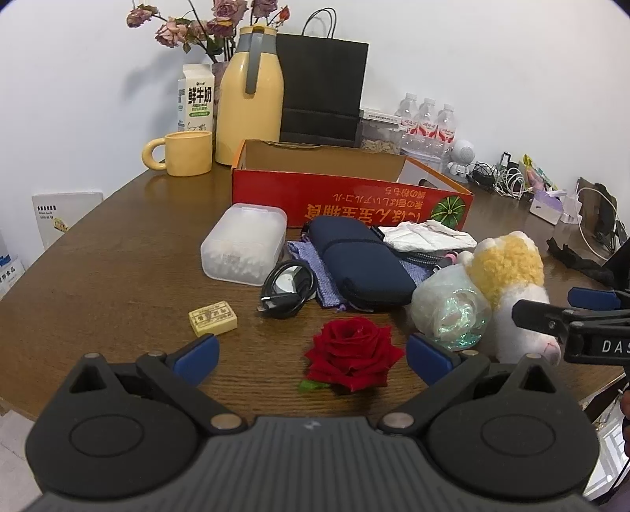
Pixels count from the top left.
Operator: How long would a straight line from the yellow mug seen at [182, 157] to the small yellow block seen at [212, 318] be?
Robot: Roughly 15.8 inches.
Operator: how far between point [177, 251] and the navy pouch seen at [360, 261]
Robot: About 7.3 inches, straight-line.
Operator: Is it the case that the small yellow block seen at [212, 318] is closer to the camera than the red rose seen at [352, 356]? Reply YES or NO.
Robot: NO.
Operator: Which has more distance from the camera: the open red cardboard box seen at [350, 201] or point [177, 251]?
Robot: The open red cardboard box seen at [350, 201], it's more distant.
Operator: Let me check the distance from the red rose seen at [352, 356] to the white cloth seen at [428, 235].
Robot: roughly 8.1 inches
